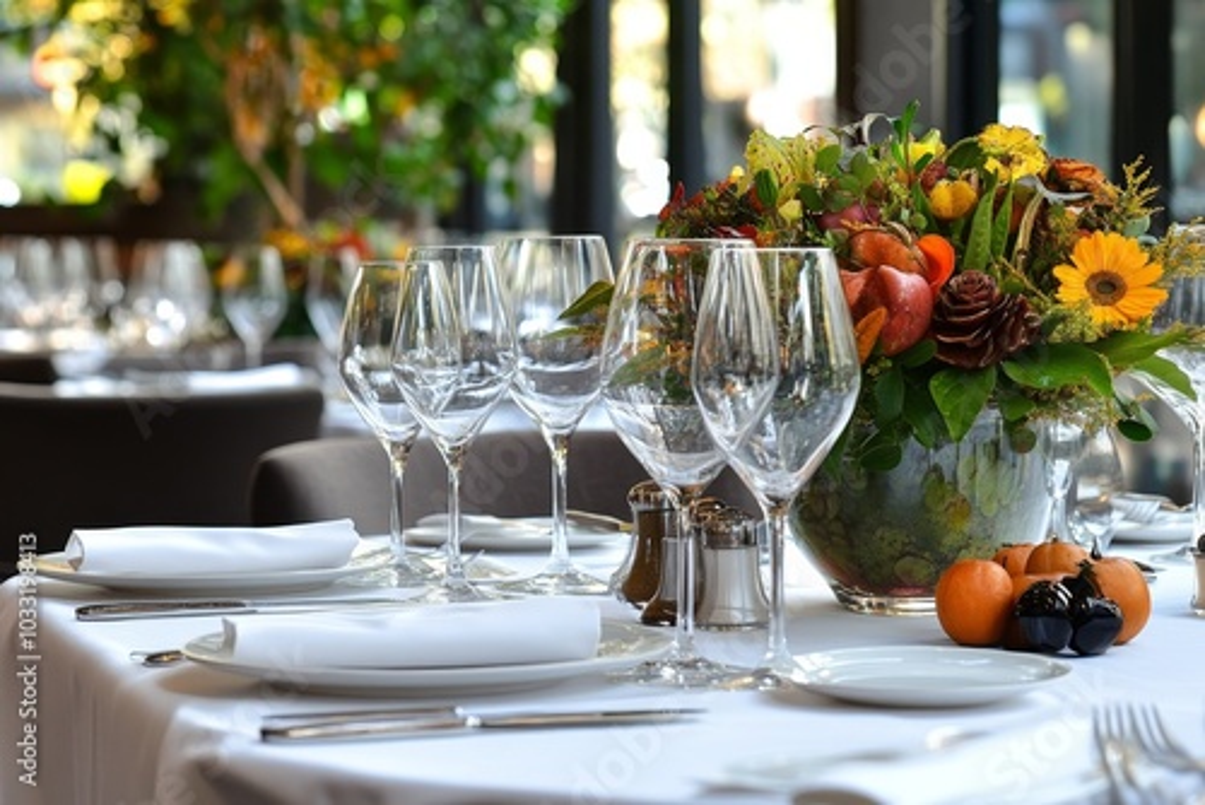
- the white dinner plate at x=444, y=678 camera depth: 5.9 ft.
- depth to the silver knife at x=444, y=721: 5.7 ft.
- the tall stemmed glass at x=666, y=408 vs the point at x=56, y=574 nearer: The tall stemmed glass at x=666, y=408.
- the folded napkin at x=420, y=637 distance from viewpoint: 5.9 ft.
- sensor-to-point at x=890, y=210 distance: 6.9 ft.
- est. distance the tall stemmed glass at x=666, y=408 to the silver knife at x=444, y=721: 0.8 ft.
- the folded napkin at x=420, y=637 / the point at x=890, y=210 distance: 1.5 ft.
